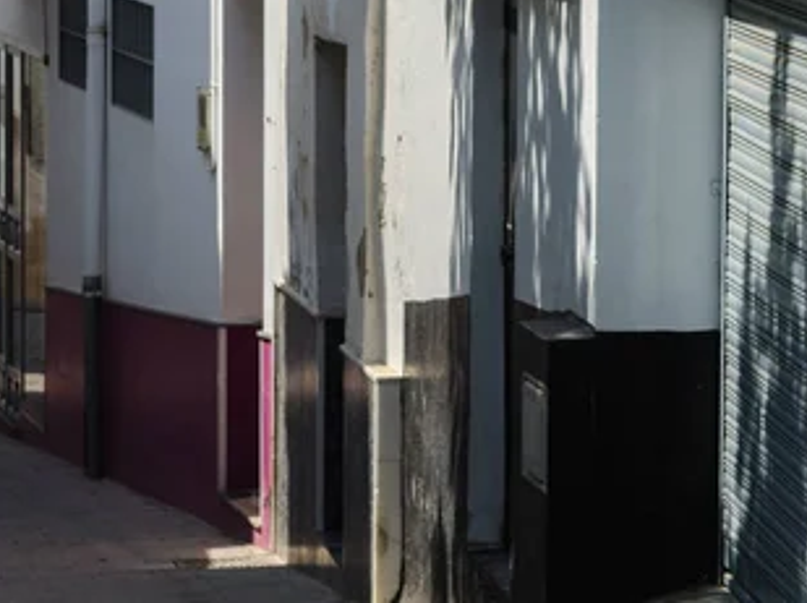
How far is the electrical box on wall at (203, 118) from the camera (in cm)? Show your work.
Endpoints: (205, 87), (205, 156)
True size ≈ 38.8 cm
Apparent size = 156 − 87 = 69 px
Focal length ≈ 2900 px
Distance from the camera = focal length × true size / apparent size = 2900 × 38.8 / 69 = 1630.7 cm
